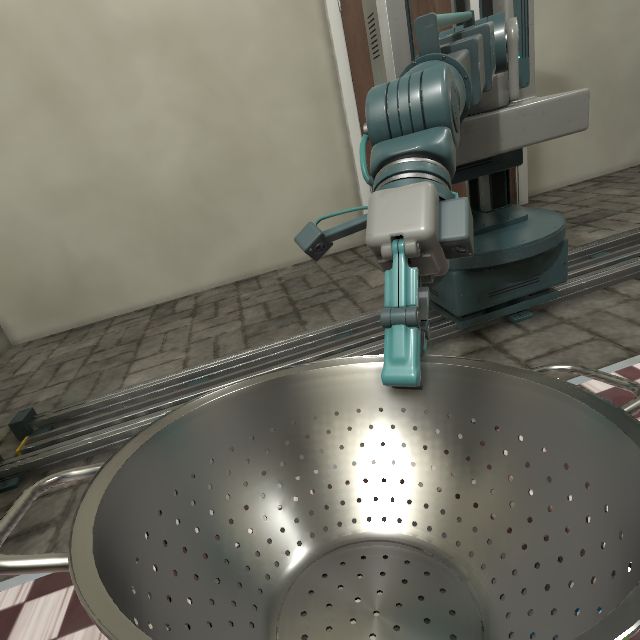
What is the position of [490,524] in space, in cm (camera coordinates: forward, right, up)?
(24.0, 10.0, -12.0)

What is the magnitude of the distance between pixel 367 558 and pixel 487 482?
8.8 cm

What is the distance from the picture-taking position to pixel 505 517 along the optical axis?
0.235 meters

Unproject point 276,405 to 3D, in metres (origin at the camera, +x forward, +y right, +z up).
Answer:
(0.296, -0.031, -0.062)

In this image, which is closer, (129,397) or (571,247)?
(129,397)

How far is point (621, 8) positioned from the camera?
2.053m

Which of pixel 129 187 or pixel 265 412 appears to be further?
pixel 129 187

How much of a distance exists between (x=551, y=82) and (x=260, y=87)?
149.6 centimetres

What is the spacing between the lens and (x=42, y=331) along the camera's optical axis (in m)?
1.972

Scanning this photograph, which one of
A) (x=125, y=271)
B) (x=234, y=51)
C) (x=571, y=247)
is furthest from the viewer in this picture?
(x=125, y=271)

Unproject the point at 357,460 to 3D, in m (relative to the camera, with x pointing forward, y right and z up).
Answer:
(0.299, 0.027, -0.103)

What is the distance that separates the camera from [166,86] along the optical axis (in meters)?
1.738

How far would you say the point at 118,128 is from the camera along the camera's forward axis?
175.2 centimetres

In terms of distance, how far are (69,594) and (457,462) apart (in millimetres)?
494

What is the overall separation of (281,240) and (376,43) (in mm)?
1151

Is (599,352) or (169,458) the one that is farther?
(599,352)

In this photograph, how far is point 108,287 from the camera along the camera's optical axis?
1.970 metres

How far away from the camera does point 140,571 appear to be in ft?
0.586

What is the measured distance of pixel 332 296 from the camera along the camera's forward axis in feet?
5.217

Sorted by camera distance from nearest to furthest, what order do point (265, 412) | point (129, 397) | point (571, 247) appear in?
point (265, 412)
point (129, 397)
point (571, 247)

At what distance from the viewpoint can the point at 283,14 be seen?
174.2 cm

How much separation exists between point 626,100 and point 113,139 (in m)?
2.640

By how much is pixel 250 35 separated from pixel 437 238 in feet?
6.191
